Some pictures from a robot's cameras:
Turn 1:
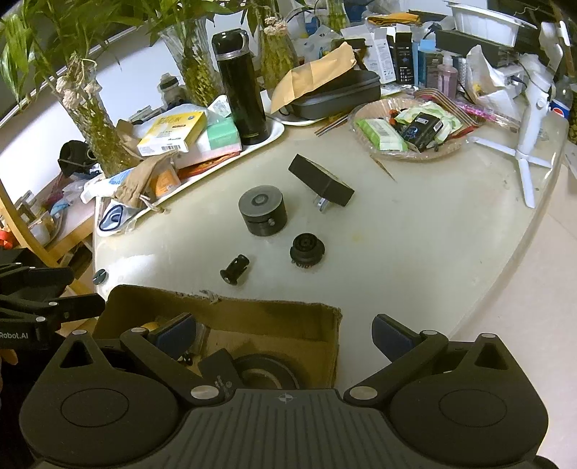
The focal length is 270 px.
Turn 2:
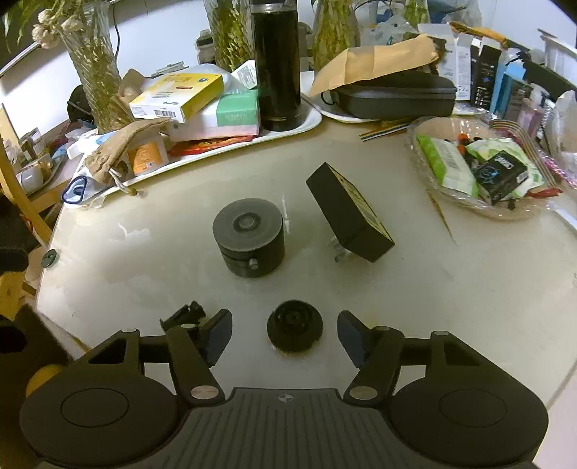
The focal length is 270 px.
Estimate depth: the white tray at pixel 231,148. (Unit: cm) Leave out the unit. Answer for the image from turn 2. 33.9
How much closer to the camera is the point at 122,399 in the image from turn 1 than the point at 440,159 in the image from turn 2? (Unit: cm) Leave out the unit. 22.6
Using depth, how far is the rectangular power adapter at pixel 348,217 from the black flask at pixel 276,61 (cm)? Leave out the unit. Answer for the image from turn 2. 26.0
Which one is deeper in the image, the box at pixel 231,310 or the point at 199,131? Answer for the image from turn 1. point at 199,131
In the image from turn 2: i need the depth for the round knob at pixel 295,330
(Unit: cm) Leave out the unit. 18.3
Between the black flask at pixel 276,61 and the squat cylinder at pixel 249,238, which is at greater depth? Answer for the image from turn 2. black flask
